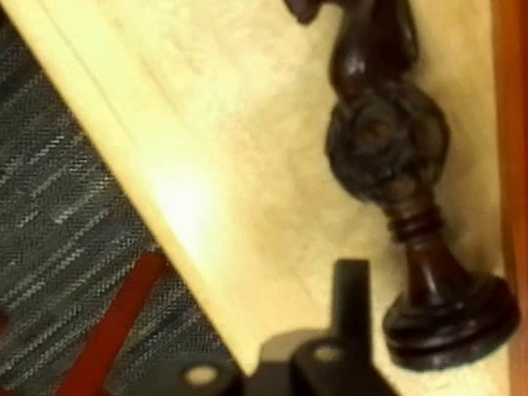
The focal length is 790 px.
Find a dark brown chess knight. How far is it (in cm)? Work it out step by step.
Position in the image: (452, 316)
Opposite edges: (329, 164), (446, 123)
Span in the image = sqrt((446 - 329)^2 + (164 - 123)^2) = 124 px
Physical span: about 2.4 cm
Distance from the camera = focal length * physical span / span in the image = 790 * 2.4 / 124 = 15.3 cm
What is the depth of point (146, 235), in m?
1.22
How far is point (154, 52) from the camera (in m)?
0.17
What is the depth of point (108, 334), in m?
1.02
